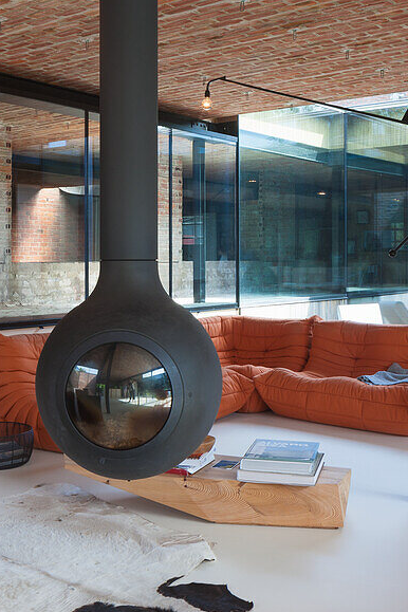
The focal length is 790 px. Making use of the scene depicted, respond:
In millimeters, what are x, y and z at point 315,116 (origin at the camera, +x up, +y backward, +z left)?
(2436, -10050, -1433)

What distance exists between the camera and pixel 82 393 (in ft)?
8.94

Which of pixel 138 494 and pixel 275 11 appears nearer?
pixel 138 494

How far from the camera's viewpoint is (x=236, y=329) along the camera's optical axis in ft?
25.3

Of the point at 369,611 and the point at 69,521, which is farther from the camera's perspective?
the point at 69,521

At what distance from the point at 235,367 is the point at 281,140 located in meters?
4.15

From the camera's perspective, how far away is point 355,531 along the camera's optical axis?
398 centimetres

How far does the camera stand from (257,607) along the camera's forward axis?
3148 millimetres

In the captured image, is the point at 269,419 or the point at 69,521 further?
the point at 269,419

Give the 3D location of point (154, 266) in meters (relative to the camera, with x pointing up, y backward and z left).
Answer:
(0.14, -2.86, 0.18)

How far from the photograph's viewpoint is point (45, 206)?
7.68 metres

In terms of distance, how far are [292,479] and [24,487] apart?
64.3 inches

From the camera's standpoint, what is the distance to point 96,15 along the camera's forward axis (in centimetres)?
548

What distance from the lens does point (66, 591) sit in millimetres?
3237

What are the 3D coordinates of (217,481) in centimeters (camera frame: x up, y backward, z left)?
(-88, -405, -6)

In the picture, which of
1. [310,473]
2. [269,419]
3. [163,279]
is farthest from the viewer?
[163,279]

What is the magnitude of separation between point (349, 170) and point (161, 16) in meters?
4.95

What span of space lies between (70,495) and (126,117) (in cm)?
245

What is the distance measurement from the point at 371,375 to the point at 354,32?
107 inches

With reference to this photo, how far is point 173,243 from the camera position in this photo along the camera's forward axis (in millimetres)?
9347

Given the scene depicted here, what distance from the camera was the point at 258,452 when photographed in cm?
411

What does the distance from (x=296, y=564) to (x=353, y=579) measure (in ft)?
0.86

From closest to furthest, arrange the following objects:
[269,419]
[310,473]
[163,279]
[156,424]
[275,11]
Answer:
[156,424], [310,473], [275,11], [269,419], [163,279]
